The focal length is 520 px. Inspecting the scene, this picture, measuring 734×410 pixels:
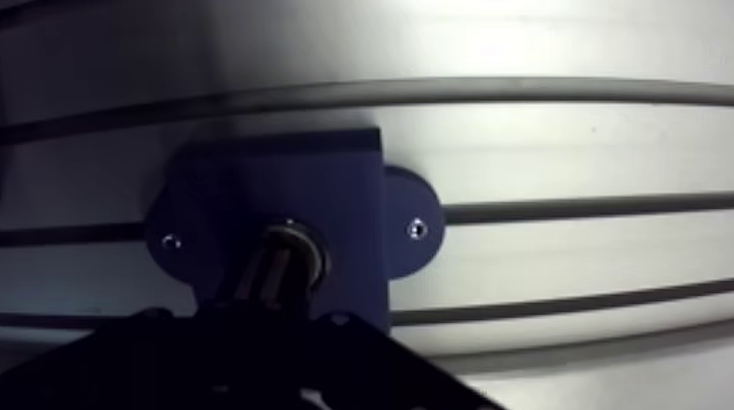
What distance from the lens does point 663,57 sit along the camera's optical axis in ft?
0.570

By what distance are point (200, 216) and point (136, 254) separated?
0.184ft

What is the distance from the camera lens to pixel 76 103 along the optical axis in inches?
7.10

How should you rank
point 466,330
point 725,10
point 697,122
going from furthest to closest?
point 466,330 → point 697,122 → point 725,10

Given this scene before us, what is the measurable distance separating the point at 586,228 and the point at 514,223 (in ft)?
0.108

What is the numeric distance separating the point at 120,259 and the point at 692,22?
0.260m

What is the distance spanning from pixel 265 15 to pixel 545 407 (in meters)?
0.220

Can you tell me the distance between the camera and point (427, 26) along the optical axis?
0.171m

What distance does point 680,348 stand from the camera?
0.745 feet

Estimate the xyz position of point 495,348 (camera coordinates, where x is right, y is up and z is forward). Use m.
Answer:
(0.060, -0.067, 0.234)

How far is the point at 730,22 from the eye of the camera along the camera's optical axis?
16.6cm

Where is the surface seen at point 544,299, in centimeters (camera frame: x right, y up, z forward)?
(8.1, -4.3, 22.6)

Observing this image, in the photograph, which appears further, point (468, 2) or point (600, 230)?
point (600, 230)

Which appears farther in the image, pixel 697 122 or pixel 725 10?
pixel 697 122

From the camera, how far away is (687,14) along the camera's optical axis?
0.166 m

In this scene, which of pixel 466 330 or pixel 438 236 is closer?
pixel 438 236

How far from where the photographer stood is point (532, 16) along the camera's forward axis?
169 millimetres

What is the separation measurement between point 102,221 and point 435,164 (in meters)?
0.141

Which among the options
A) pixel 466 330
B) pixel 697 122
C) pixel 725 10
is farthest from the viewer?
pixel 466 330

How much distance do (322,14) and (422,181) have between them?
6.9 centimetres

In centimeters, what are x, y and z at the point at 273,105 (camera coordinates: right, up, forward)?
(-3.4, 3.7, 18.7)

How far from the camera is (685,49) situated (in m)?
0.172

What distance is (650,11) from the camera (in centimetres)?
16.6
